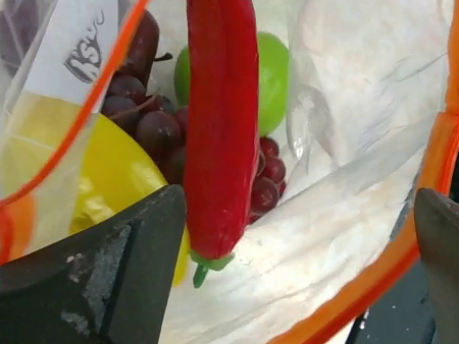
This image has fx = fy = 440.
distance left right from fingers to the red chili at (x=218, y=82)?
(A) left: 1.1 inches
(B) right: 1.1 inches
(A) left: 1.1 inches
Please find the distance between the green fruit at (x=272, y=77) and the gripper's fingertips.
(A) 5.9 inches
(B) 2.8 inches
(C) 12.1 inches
(A) 5.9 inches
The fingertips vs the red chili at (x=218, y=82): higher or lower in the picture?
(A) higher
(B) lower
(B) lower
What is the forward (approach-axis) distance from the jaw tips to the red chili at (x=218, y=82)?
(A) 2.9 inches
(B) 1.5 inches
(B) 1.5 inches
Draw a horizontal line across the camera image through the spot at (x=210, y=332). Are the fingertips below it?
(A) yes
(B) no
(B) no
